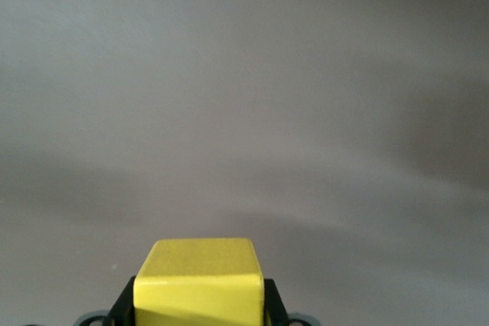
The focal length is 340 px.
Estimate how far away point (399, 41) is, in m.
0.314
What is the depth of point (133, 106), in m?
0.321
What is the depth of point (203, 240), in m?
0.176
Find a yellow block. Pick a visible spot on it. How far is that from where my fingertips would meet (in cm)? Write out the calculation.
Where the fingertips would meet: pixel (205, 296), depth: about 16.4 cm
Yellow block: pixel (199, 287), depth: about 12.9 cm
Ahead = object depth - fingertip depth = 12.9 - 16.4 = -3.5 cm
Right of the fingertips: about 0.0 cm
Down from the fingertips: about -1.6 cm
Straight-line distance = sqrt(ahead^2 + right^2 + down^2) = sqrt((-3.5)^2 + 0.0^2 + (-1.6)^2) = 3.8 cm
